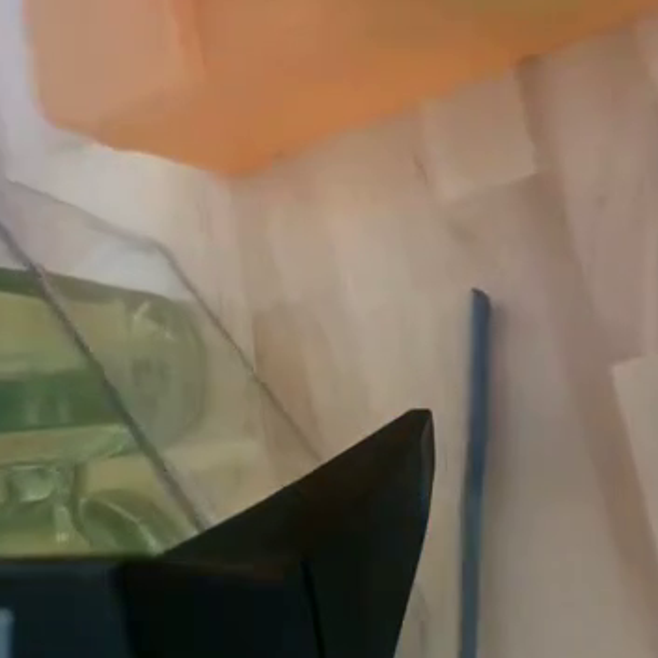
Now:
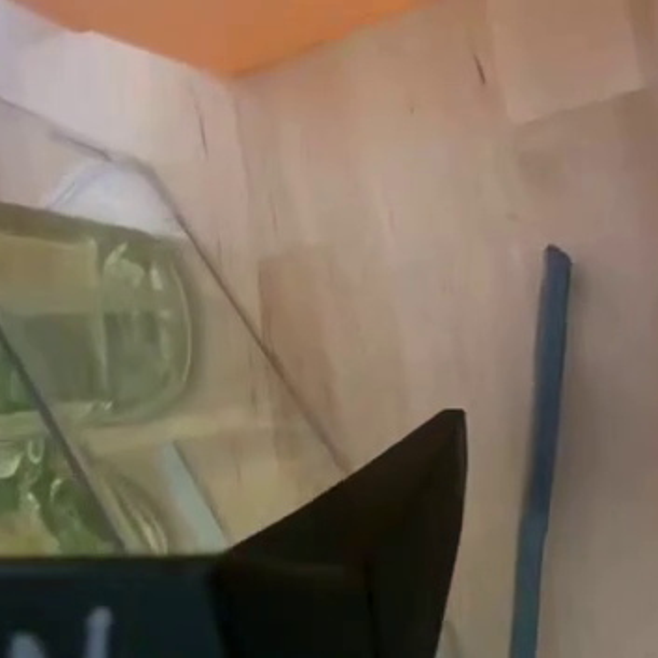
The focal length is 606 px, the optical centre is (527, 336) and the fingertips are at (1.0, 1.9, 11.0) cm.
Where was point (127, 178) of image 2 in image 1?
[148, 255]
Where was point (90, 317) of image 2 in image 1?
[118, 363]
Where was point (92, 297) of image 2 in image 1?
[120, 346]
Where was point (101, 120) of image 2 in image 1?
[125, 212]
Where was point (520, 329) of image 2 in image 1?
[455, 354]
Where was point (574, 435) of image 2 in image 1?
[501, 432]
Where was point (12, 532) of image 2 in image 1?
[46, 539]
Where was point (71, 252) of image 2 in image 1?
[104, 312]
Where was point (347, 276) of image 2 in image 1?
[322, 323]
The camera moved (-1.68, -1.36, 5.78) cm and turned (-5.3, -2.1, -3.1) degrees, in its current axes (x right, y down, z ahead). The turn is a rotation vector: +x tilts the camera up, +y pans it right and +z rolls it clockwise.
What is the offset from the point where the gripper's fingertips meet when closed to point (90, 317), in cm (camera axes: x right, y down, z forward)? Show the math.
Same point in image 1: (118, 363)
Lens distortion: small
Without the rotation = (118, 363) rotated by (5.3, 2.1, 3.1) degrees = (150, 286)
Disparity in x = 150 − 90 = 60 px
Pixels from centre = 150 − 527 = -377 px
Depth = (focal length × move right − pixels from centre × move ahead) ÷ disparity = (606 × (-1.68) − (-377) × 5.78) ÷ 60 = (-1018.08 − (-2179.06)) ÷ 60 = 1160.98 ÷ 60 = 19.3 cm
Right of the camera ≈ -14.1 cm
Down from the camera ≈ -0.6 cm
From the fingertips = (right, down, depth) − fingertips = (-14.1, -0.6, 19.3) − (1.0, 1.9, 11.0) = (-15.1, -2.5, 8.3) cm
Between the fingers? no
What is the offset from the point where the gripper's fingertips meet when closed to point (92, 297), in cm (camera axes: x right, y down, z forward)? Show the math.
Same point in image 1: (120, 346)
Lens distortion: small
Without the rotation = (120, 346) rotated by (5.3, 2.1, 3.1) degrees = (151, 269)
Disparity in x = 151 − 92 = 59 px
Pixels from centre = 151 − 527 = -376 px
Depth = (focal length × move right − pixels from centre × move ahead) ÷ disparity = (606 × (-1.68) − (-376) × 5.78) ÷ 59 = (-1018.08 − (-2173.28)) ÷ 59 = 1155.2 ÷ 59 = 19.6 cm
Right of the camera ≈ -14.3 cm
Down from the camera ≈ -1.3 cm
From the fingertips = (right, down, depth) − fingertips = (-14.3, -1.3, 19.6) − (1.0, 1.9, 11.0) = (-15.3, -3.2, 8.6) cm
Between the fingers? no
